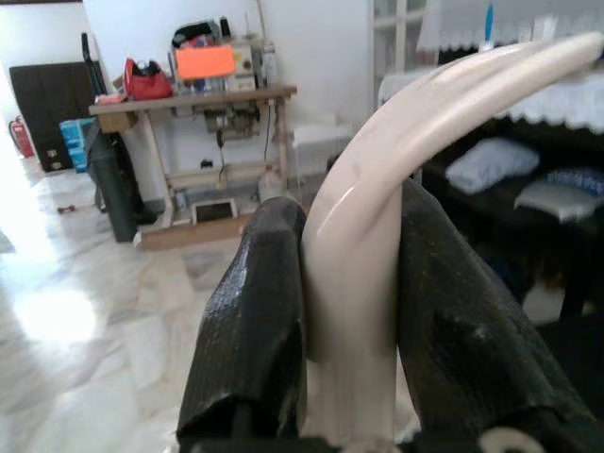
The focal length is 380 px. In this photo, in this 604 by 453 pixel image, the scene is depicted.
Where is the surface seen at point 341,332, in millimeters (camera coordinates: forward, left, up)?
(74, -8, -22)

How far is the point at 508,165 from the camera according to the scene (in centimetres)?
112.8

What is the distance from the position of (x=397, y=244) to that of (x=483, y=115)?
0.026 meters

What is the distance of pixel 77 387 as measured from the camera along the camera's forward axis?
3.710 ft

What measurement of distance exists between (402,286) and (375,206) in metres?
0.016

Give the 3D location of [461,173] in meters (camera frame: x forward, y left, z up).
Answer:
(1.177, -0.496, 0.140)

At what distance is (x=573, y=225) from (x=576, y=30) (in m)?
0.540

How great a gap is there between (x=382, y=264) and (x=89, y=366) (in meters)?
1.410

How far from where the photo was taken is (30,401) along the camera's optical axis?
1096mm

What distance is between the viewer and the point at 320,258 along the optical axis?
6.9cm

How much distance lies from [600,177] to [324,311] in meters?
1.164

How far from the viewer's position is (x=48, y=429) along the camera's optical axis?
39.58 inches

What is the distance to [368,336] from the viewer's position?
0.074 m

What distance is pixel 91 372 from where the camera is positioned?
3.881 feet

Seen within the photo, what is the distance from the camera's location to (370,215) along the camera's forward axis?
64 millimetres

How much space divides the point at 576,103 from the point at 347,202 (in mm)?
1070

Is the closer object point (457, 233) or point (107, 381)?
point (457, 233)

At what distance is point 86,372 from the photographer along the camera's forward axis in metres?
1.185

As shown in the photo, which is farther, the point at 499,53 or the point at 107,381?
the point at 107,381

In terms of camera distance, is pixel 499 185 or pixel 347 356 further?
pixel 499 185

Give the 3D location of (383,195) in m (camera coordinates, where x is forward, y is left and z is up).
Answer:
(0.062, -0.014, 0.004)
